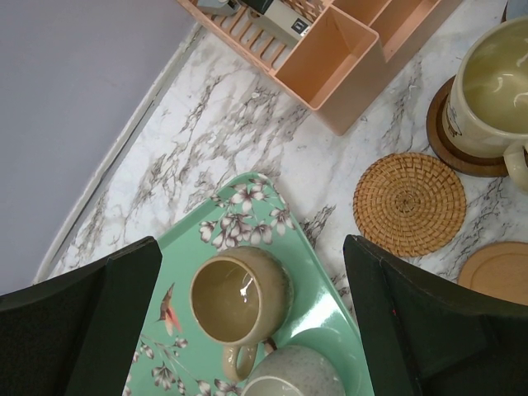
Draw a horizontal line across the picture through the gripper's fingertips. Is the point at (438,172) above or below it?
above
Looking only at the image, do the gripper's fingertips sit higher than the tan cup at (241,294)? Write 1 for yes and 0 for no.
1
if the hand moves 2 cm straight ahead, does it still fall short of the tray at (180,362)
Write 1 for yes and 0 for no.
1
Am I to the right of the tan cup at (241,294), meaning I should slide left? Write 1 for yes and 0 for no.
1
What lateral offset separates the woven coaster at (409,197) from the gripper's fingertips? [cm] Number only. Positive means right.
+15.4
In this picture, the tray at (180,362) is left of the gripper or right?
left
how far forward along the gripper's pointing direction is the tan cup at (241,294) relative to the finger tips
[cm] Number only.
8.2
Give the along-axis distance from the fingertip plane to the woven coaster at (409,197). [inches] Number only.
5.2
